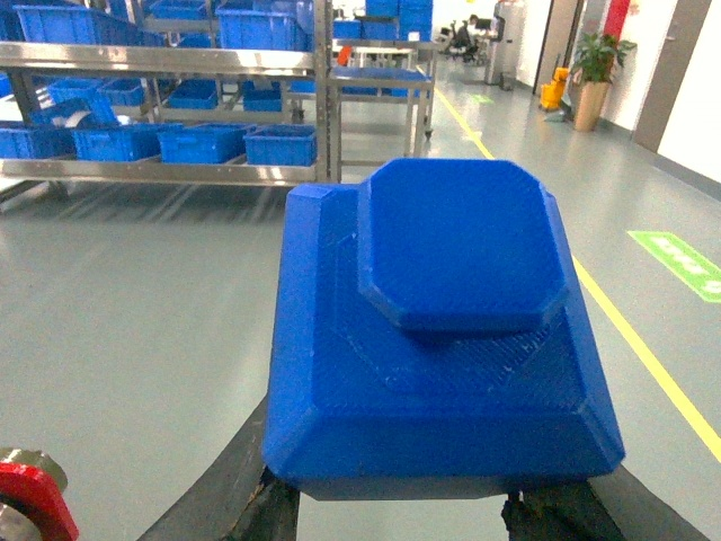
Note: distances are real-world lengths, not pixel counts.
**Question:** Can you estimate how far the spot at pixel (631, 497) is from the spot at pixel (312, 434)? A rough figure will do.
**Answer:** 5 cm

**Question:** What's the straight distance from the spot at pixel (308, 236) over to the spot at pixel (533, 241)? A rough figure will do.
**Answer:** 3 cm

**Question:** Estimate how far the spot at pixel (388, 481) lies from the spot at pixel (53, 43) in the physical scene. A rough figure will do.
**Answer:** 265 cm

